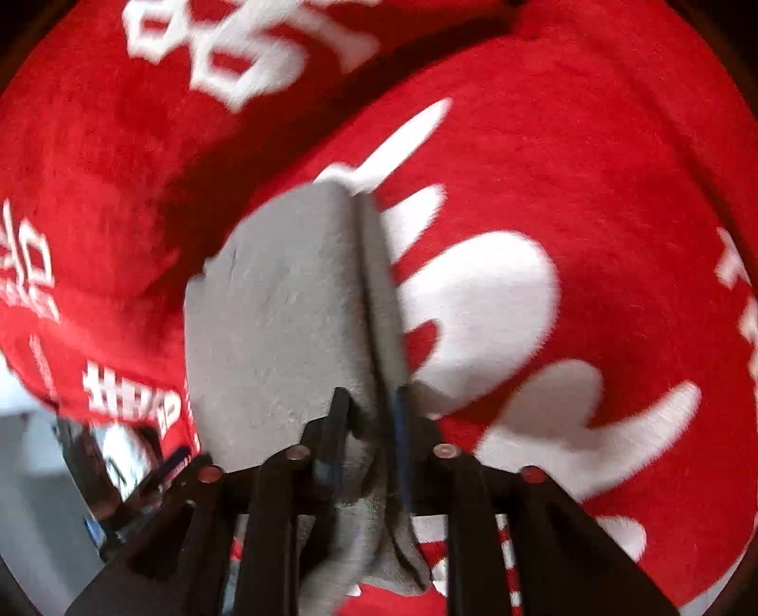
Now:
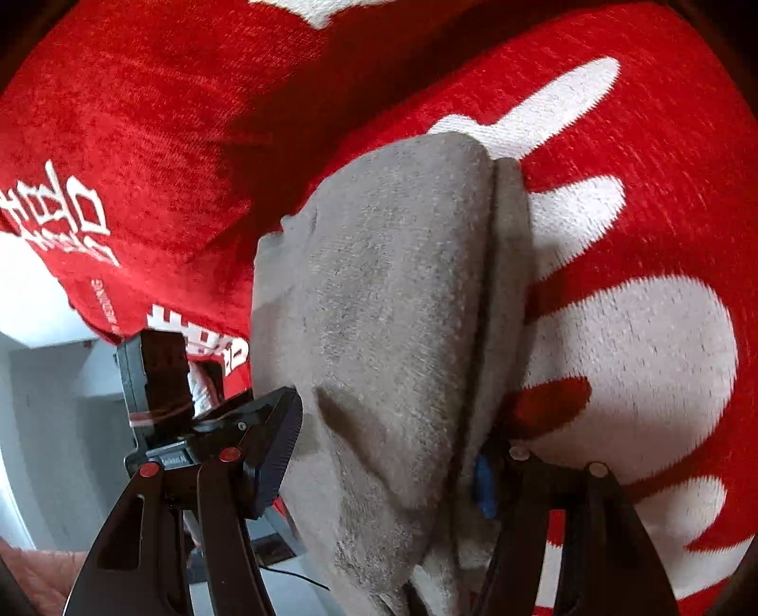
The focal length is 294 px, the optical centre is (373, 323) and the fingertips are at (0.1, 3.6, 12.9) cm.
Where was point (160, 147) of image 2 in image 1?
[111, 200]
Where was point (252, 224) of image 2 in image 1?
[179, 272]
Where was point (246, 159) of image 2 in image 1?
[178, 214]
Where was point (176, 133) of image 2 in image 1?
[125, 189]
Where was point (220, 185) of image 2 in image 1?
[155, 236]
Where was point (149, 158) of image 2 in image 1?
[100, 209]
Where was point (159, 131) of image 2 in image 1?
[112, 186]
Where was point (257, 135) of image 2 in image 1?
[189, 196]
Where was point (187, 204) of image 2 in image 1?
[127, 253]
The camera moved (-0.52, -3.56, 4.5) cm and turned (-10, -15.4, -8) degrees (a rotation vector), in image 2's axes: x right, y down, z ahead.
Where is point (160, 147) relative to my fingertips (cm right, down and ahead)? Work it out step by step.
Match in image 1: (111, 200)
Lens distortion: too large to triangulate
Depth by eye ≈ 14.5 cm
Right of the camera ≈ -16.0 cm
Down from the camera ≈ -13.2 cm
From the fingertips = (right, down, depth) − fingertips = (-16.0, -13.2, 14.5) − (0.1, 3.6, 12.9) = (-16.1, -16.8, 1.6) cm
Would closing now pinch that exact spot? no
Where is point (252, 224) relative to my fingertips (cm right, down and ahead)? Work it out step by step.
Match in image 1: (179, 272)
Lens distortion: too large to triangulate
Depth by eye ≈ 27.9 cm
Right of the camera ≈ -12.8 cm
Down from the camera ≈ -10.4 cm
From the fingertips = (right, down, depth) − fingertips = (-12.8, -10.4, 27.9) − (0.1, 3.6, 12.9) = (-12.9, -14.0, 15.0) cm
Would closing now pinch that exact spot? no
